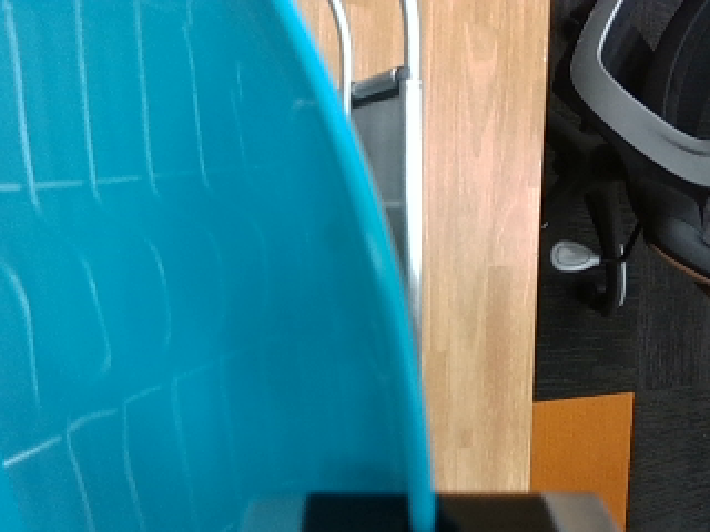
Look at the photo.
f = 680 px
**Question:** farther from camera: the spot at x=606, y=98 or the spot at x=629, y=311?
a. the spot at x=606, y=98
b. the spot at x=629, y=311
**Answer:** b. the spot at x=629, y=311

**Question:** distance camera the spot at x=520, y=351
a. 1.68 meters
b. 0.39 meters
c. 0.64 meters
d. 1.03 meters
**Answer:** b. 0.39 meters

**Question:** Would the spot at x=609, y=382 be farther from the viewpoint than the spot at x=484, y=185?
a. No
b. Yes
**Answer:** b. Yes

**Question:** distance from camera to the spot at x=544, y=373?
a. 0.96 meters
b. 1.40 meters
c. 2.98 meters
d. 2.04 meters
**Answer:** b. 1.40 meters

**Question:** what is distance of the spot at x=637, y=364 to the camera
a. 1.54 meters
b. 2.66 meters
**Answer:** a. 1.54 meters

